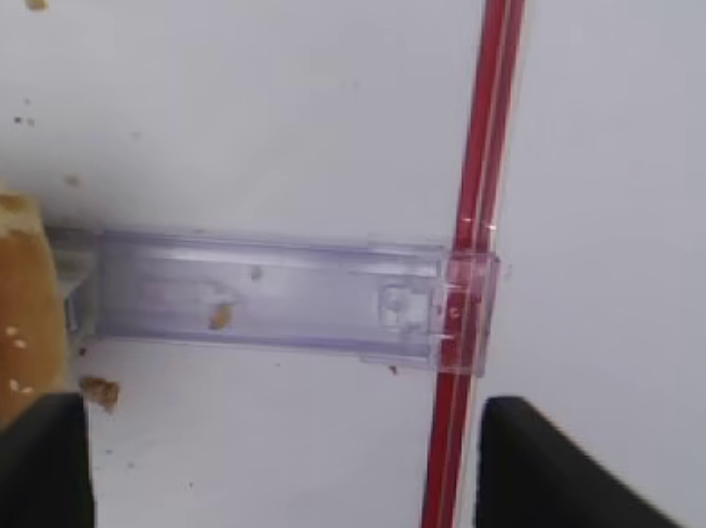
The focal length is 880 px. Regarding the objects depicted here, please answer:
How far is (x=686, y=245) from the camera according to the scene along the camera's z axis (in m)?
0.26

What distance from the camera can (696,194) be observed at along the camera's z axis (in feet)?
0.84

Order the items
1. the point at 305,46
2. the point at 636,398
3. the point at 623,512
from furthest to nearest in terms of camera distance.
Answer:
1. the point at 636,398
2. the point at 305,46
3. the point at 623,512

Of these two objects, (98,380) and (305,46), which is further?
(98,380)

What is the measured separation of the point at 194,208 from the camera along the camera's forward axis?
10.02 inches

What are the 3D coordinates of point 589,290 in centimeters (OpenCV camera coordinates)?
(6.9, 0.7, 26.6)

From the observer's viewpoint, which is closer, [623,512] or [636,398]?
[623,512]

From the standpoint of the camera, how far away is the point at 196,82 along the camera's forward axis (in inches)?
9.50

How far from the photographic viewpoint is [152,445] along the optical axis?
0.28 metres

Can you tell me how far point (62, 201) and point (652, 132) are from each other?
0.551 ft

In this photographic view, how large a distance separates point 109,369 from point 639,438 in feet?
0.54

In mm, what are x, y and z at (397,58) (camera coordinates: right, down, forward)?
(12, -56, 240)

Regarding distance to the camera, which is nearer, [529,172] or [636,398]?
[529,172]

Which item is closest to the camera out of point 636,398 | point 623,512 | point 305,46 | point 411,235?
point 623,512

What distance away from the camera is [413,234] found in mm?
258

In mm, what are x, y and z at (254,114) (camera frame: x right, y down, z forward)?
(-28, -42, 245)

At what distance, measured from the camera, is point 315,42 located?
0.780ft

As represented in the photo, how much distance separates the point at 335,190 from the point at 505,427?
15.2cm

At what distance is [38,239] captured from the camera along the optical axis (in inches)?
7.50

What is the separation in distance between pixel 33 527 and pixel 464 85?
0.588 ft

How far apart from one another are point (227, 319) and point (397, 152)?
0.07 m

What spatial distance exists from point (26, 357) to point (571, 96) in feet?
0.51

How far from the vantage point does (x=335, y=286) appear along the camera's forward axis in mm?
264
